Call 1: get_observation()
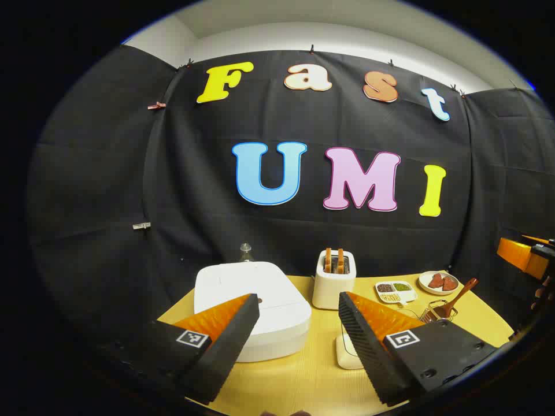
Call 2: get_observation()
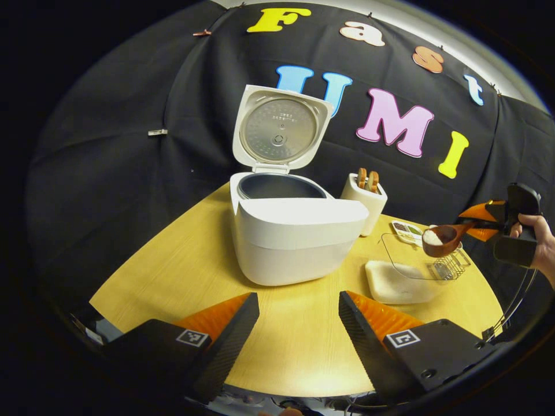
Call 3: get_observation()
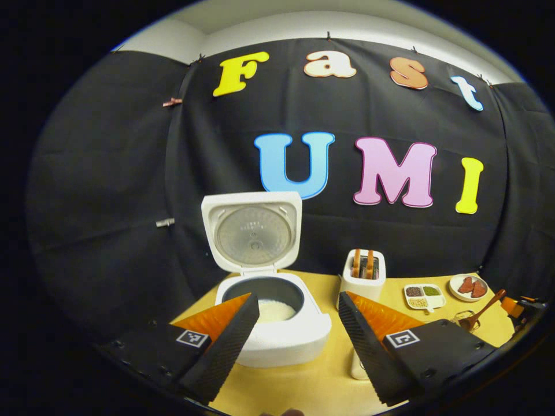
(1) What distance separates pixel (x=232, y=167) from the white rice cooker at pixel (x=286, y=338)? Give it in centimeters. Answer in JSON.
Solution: {"answer_cm": 75.7}
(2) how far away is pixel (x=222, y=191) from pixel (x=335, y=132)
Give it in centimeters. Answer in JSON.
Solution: {"answer_cm": 56.0}
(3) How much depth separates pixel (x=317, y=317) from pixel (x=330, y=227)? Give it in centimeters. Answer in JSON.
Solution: {"answer_cm": 44.5}
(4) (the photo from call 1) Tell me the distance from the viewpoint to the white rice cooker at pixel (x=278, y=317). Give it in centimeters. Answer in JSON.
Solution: {"answer_cm": 27.4}
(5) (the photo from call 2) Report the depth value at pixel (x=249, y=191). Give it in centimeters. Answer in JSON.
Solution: {"answer_cm": 43.0}
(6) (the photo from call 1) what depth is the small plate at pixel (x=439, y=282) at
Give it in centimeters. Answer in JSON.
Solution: {"answer_cm": 49.1}
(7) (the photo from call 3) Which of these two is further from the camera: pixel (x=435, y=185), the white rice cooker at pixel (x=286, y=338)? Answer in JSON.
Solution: {"answer": "pixel (x=435, y=185)"}
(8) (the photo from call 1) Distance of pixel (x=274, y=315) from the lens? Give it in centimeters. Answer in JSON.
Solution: {"answer_cm": 27.9}
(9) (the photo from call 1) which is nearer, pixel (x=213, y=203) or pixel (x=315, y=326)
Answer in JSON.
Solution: {"answer": "pixel (x=315, y=326)"}
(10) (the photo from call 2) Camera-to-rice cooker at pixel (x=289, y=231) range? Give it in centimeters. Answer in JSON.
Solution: {"answer_cm": 25.1}
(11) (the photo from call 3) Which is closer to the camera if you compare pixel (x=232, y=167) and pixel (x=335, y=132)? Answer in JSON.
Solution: {"answer": "pixel (x=335, y=132)"}
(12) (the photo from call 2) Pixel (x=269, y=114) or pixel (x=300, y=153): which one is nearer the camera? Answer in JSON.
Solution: {"answer": "pixel (x=269, y=114)"}
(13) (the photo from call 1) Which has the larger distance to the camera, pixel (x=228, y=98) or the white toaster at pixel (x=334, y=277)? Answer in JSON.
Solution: {"answer": "pixel (x=228, y=98)"}
